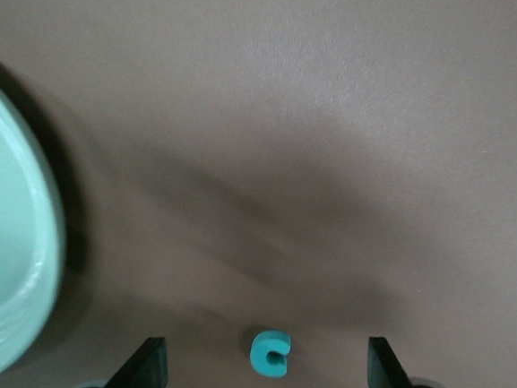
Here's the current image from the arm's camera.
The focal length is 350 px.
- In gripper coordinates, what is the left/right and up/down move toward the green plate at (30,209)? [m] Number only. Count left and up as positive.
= 0.122, 0.063
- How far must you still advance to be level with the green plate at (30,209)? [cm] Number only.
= 1.7
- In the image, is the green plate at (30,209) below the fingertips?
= no
